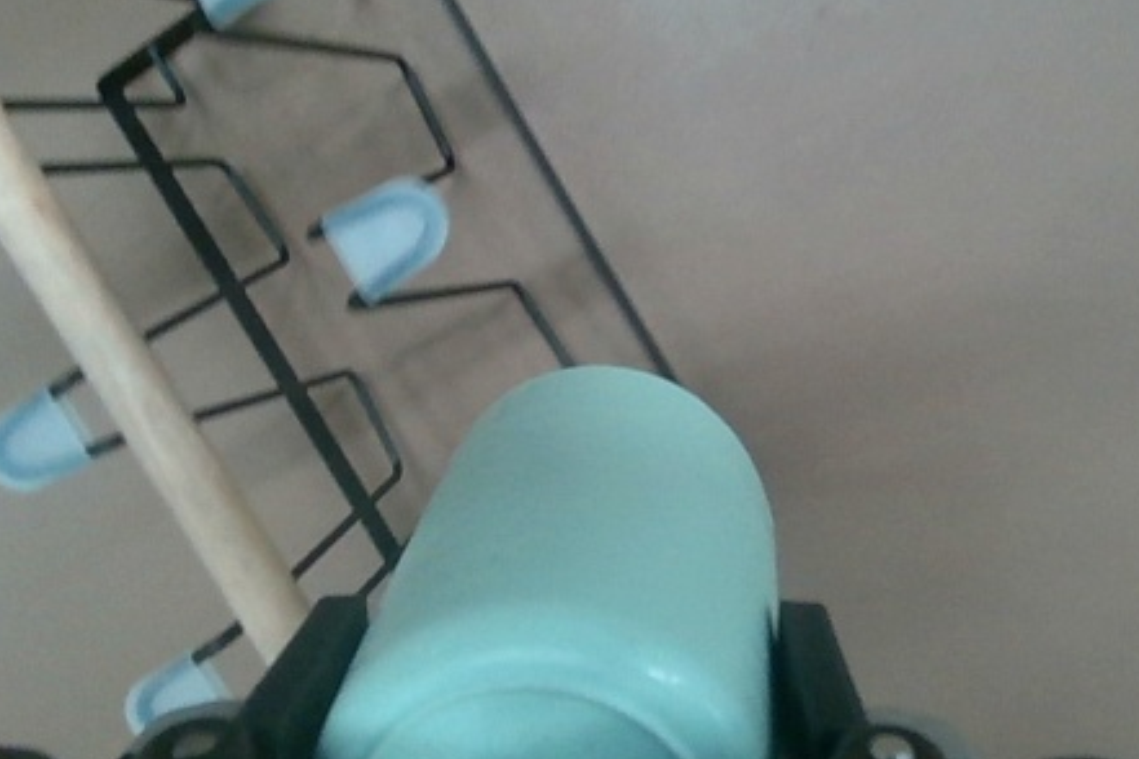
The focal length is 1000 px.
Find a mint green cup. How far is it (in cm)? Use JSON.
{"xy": [548, 729], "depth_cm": 11.0}
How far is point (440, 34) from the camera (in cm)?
35.6
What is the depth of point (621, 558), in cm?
12.6
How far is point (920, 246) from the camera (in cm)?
34.6
